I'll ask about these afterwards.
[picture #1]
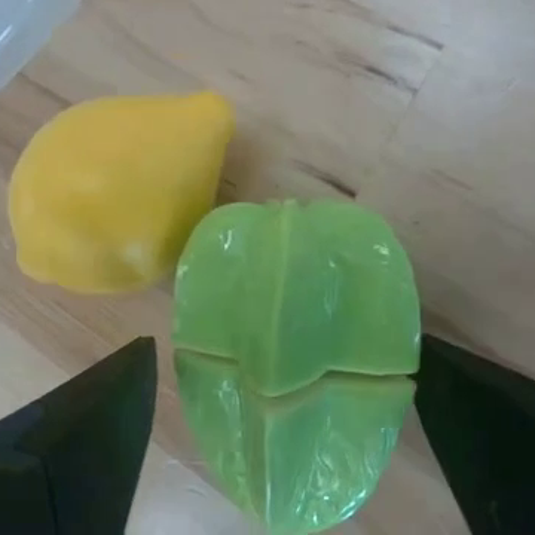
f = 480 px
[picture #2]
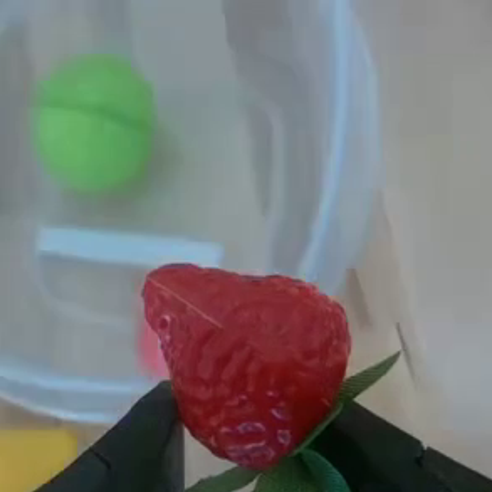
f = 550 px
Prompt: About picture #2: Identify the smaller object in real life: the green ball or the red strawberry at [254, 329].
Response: the red strawberry

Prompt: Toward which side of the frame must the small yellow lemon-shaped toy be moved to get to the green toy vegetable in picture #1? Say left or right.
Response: right

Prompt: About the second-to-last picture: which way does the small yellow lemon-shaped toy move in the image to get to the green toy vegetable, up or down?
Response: down

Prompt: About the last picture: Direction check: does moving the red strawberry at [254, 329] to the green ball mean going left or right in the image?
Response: left

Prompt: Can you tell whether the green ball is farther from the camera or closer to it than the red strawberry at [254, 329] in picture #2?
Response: farther

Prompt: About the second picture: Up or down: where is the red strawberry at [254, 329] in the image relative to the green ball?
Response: down

